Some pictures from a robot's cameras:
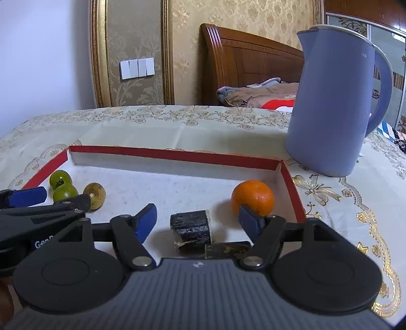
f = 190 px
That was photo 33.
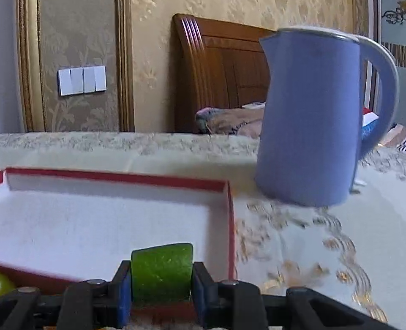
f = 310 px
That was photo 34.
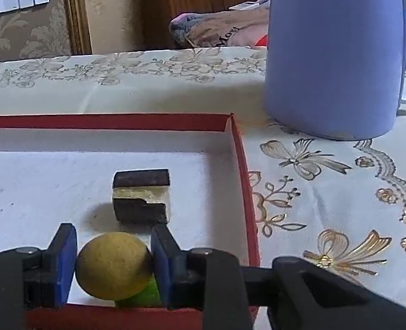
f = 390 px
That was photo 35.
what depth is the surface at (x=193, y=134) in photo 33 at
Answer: 35.8 centimeters
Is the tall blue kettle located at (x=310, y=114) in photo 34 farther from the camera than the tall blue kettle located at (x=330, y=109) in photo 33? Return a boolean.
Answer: True
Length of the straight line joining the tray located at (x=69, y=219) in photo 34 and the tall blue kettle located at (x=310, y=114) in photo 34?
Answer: 31.9 centimeters
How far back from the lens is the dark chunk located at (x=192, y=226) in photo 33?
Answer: 14.0 centimeters
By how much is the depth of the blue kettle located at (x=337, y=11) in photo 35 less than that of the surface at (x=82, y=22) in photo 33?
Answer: 26.5 centimeters
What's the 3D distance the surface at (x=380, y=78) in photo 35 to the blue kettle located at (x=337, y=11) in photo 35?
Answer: 7.4 centimeters
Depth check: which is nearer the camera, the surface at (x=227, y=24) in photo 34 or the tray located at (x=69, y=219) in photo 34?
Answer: The tray located at (x=69, y=219) in photo 34
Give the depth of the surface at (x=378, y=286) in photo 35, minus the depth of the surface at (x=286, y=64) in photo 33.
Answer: -125.3 centimeters
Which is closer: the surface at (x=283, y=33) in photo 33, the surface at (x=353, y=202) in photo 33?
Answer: The surface at (x=353, y=202) in photo 33
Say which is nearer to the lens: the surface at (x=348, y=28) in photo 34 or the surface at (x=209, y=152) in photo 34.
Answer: The surface at (x=209, y=152) in photo 34
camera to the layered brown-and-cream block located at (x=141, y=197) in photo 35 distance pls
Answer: 23.9 centimeters
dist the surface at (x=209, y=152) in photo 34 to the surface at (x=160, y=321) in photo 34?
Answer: 39.6 centimeters
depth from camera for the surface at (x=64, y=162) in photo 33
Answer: 24.2 centimeters
